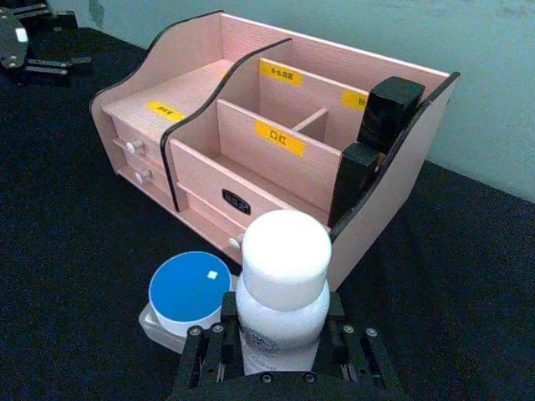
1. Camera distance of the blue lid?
216 millimetres
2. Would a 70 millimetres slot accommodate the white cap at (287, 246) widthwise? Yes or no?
Yes
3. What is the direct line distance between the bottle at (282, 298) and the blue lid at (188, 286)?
113 millimetres
